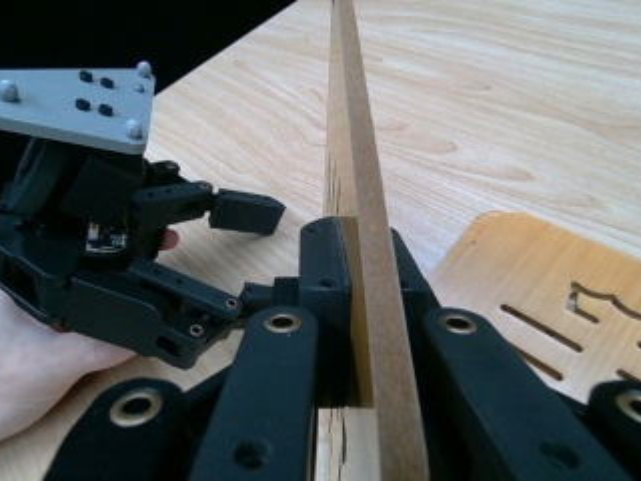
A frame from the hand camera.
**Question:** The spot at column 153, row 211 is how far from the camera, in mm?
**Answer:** 212 mm

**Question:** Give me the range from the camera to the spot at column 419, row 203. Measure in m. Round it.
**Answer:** 0.25 m

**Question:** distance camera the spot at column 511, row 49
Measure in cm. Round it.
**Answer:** 32 cm

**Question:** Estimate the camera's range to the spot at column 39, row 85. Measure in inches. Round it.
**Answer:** 6 in

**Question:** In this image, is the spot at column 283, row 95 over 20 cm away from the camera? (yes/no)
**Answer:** Yes

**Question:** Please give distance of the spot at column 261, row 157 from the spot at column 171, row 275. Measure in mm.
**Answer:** 162 mm

